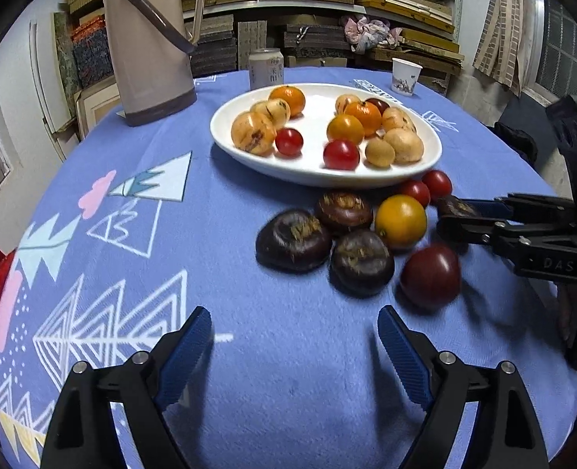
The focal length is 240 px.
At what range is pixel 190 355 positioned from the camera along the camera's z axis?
0.085m

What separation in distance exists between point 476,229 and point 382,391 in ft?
0.378

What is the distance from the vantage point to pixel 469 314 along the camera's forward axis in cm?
12.4

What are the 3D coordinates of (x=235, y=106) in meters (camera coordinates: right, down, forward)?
(-0.069, -0.164, 0.270)

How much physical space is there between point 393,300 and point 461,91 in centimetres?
191.5

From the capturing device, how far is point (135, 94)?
12.25 inches

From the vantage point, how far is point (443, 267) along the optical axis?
113mm

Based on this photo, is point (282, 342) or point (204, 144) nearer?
point (282, 342)

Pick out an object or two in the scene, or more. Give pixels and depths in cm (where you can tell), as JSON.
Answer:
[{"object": "drink can", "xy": [266, 69], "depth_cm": 35.2}, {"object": "beige thermos jug", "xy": [150, 54]}, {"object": "paper cup", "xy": [405, 75], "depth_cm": 40.4}]

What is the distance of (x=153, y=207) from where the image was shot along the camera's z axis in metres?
0.196

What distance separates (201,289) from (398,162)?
0.215 meters

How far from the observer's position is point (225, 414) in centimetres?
9.4

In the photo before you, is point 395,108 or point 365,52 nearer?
point 395,108

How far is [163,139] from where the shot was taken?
291 millimetres

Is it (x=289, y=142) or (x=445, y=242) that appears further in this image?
(x=289, y=142)

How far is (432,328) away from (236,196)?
0.180m

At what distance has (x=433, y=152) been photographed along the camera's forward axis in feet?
0.661

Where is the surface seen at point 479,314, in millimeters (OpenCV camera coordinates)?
(136, 55, 123)
